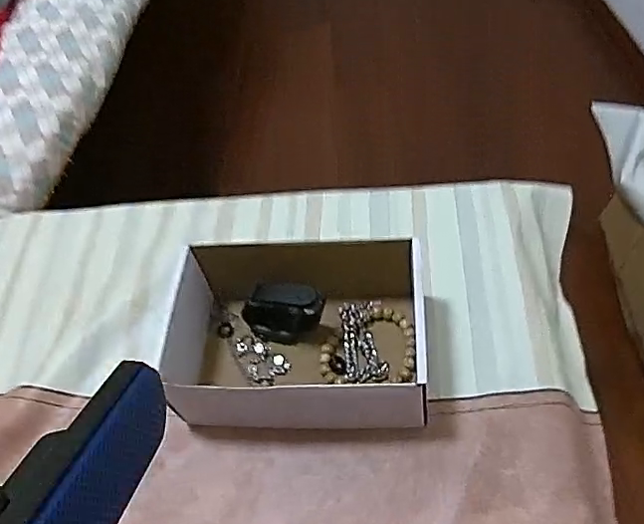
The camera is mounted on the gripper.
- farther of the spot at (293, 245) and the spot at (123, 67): The spot at (123, 67).
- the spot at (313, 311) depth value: 17.5 inches.
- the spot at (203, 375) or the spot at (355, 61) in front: The spot at (203, 375).
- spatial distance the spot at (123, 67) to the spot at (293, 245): 54.0 inches.
